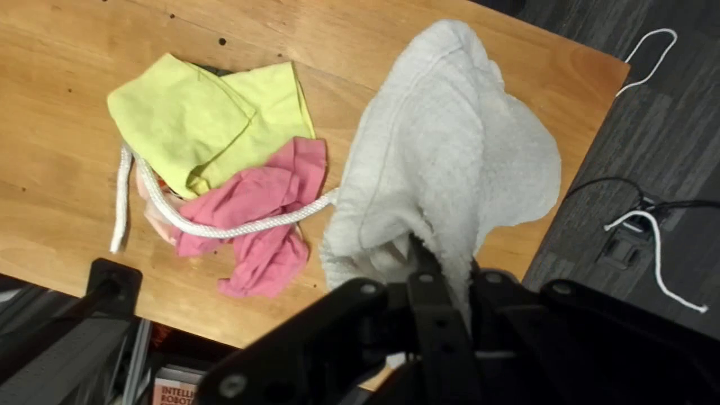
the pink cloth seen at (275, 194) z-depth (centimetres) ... 50.6
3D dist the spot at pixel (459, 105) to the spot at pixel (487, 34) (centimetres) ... 43.1
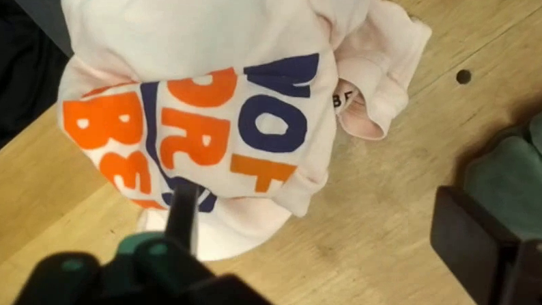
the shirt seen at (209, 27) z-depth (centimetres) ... 23.5
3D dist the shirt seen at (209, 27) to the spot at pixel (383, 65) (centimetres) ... 13.5
